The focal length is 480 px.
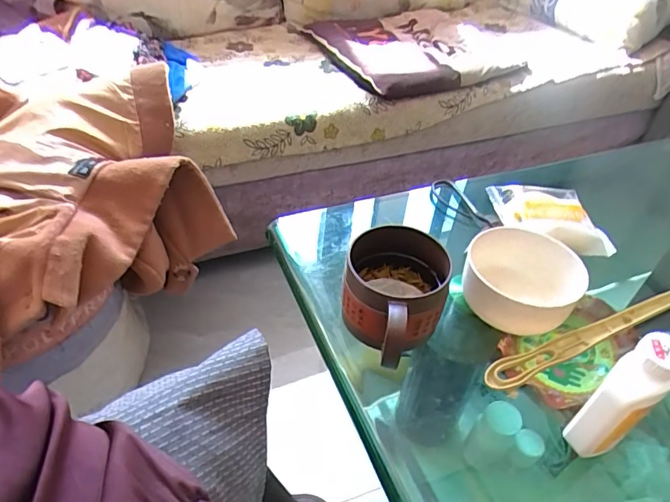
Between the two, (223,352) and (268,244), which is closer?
(223,352)

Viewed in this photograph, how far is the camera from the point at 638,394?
1.061ft

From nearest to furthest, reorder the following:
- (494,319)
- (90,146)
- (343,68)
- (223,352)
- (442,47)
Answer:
(223,352)
(494,319)
(90,146)
(343,68)
(442,47)

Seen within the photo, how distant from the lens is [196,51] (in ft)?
3.650

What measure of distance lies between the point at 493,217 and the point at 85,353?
575mm

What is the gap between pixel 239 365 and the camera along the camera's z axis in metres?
0.379

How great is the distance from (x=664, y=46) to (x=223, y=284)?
1230mm

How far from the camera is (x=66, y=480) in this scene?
252 millimetres

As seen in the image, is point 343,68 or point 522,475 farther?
point 343,68

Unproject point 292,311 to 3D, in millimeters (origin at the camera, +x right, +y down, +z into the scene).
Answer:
(-92, 133, 1045)

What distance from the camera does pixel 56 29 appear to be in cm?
89.1

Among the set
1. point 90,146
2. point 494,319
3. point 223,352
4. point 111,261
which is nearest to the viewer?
point 223,352

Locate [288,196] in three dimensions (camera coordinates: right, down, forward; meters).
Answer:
(-0.098, -0.116, 1.017)

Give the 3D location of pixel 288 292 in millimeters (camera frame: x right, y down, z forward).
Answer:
(-103, 93, 1065)

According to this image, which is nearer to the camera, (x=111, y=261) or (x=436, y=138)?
(x=111, y=261)

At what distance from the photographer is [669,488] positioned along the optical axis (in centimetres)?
59.3

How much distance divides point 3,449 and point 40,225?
399 mm

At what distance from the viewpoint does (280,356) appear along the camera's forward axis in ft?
3.338

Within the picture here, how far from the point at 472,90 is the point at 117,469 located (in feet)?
3.250

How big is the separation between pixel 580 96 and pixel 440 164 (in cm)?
37.6

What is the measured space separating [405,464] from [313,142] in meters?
0.587

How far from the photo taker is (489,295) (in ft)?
1.480

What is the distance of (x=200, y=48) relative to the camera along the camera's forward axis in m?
1.097
